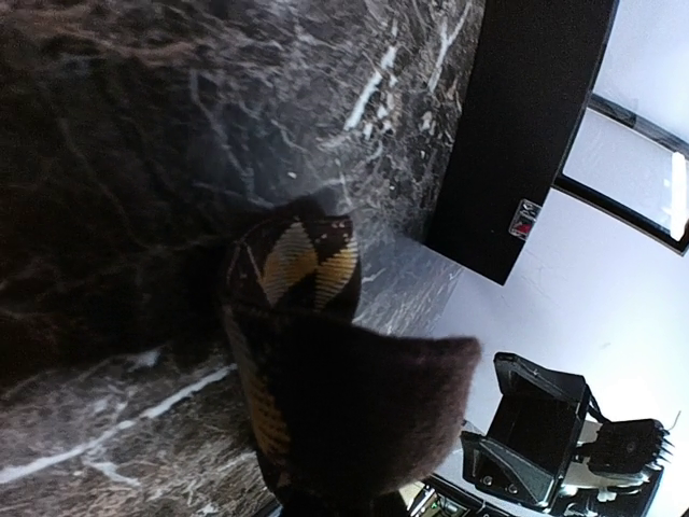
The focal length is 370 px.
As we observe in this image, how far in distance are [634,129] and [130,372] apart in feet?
3.241

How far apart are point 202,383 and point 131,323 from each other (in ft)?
0.156

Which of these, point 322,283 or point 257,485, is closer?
point 322,283

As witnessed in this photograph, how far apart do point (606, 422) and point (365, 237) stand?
201mm

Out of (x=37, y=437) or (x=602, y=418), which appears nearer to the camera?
(x=37, y=437)

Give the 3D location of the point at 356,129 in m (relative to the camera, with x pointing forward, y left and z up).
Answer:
(0.128, -0.008, 0.047)

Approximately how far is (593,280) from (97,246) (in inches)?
34.91

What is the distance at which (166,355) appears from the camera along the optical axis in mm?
97

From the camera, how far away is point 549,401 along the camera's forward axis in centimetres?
22.0

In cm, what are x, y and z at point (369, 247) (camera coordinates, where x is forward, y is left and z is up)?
(19.7, -1.9, 0.7)

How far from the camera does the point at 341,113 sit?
116 mm

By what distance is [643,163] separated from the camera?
2.070ft

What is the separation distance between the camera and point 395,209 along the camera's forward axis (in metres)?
0.205

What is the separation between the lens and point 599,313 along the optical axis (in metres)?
0.682

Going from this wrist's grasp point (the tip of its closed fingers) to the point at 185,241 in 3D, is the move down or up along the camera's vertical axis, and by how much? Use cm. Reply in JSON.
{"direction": "up", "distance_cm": 5.8}

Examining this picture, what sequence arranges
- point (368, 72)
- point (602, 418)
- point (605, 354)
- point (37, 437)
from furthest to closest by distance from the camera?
point (605, 354)
point (602, 418)
point (368, 72)
point (37, 437)

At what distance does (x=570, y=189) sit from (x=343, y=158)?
1.420 ft

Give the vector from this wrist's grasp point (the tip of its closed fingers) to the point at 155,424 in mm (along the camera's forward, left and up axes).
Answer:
(12, 62, 0)

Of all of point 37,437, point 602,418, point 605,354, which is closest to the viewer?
point 37,437

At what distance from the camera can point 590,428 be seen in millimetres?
199

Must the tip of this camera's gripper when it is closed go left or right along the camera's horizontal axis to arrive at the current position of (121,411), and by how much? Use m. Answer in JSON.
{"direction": "left", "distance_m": 0.064}

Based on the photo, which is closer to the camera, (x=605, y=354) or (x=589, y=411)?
(x=589, y=411)

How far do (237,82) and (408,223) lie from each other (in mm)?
179

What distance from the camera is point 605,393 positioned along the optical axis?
67.2 cm

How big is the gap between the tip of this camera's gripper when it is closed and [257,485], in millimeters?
191

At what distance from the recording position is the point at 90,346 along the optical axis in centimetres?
7.1

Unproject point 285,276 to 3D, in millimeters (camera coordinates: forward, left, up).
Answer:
(123, 16, -5)
